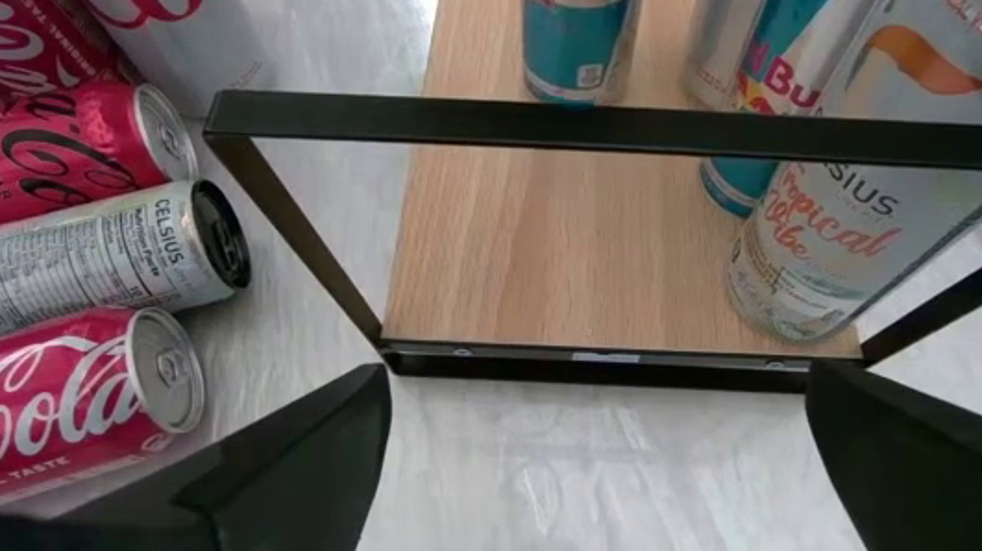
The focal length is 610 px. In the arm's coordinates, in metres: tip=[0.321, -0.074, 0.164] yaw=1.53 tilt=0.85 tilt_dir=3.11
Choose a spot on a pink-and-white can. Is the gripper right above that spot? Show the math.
Pink-and-white can: at (846, 222)
Where the gripper would land: (575, 528)
Gap right in the image ≈ 0.069 m
Gap up in the image ≈ 0.058 m
Image right, in the arm's axes = (cos(yaw), sin(yaw)) = (cos(1.53), sin(1.53)) = (0.041, 0.999)
Image up, in the arm's axes = (-sin(yaw), cos(yaw)) = (-0.999, 0.041)
Move = gap right * image right + gap up * image up = 0.069 * (0.041, 0.999) + 0.058 * (-0.999, 0.041) = (-0.055, 0.071) m
Target = tip + move = (0.321, -0.074) + (-0.055, 0.071) = (0.266, -0.003) m
Distance to move = sqrt((-0.055)^2 + 0.071^2) = 0.090 m
Lined up (within 0.02 m)? 0.090 >= 0.02, so no
